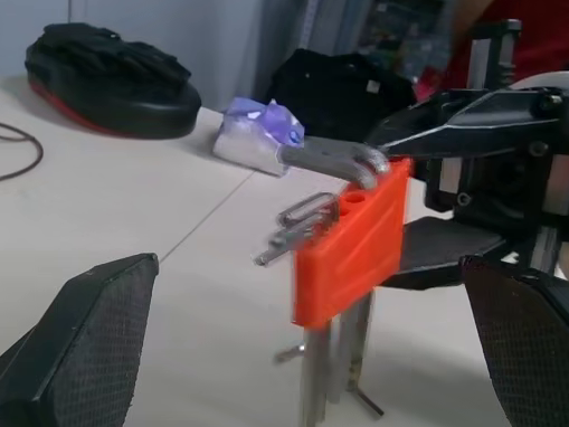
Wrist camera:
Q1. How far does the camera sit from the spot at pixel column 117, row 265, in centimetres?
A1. It's 9cm away.

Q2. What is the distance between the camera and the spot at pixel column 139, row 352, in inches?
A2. It's about 3in away.

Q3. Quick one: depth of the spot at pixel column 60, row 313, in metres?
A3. The spot at pixel column 60, row 313 sits about 0.07m away.

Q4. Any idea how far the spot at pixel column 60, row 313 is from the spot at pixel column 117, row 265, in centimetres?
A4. Estimated: 2cm.

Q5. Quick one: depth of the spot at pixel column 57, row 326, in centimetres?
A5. 6cm, roughly.

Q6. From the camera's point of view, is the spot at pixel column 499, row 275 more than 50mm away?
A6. yes

